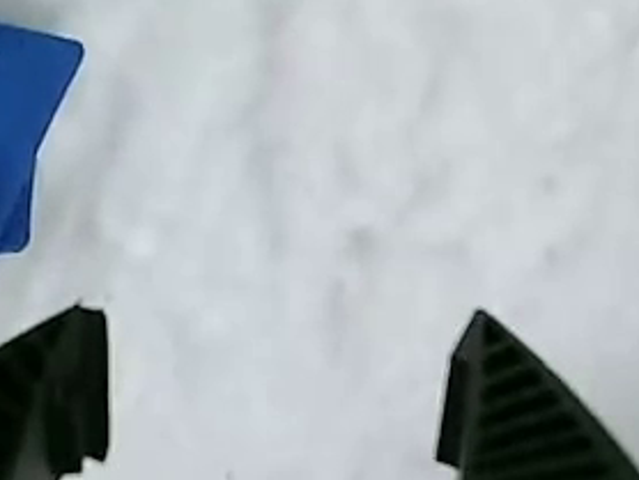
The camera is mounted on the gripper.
Depth to point (175, 460), please. I need it in mm. Digits only.
Answer: 215
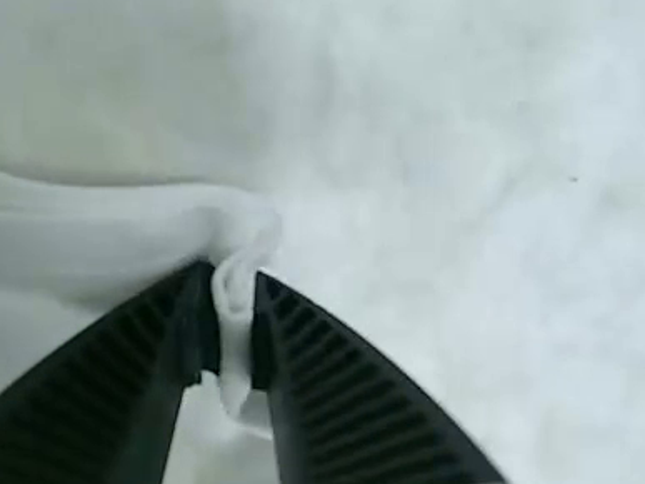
Depth to point (507, 414), please. I need it in mm. Digits only.
Answer: 149
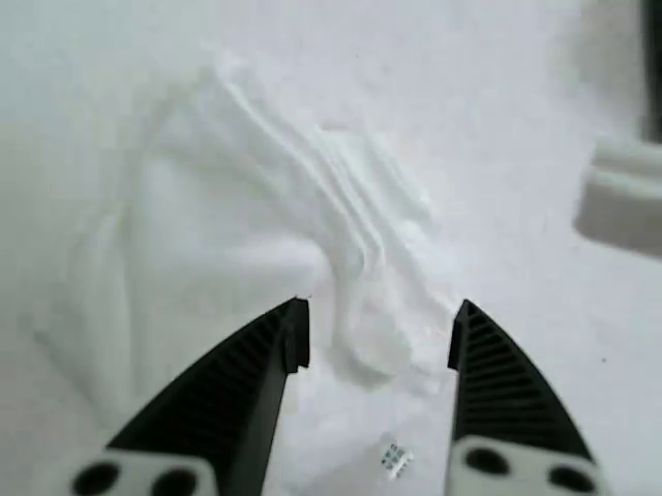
Depth to the small tag at (391, 455), please. I need it in mm. Digits only.
Answer: 226
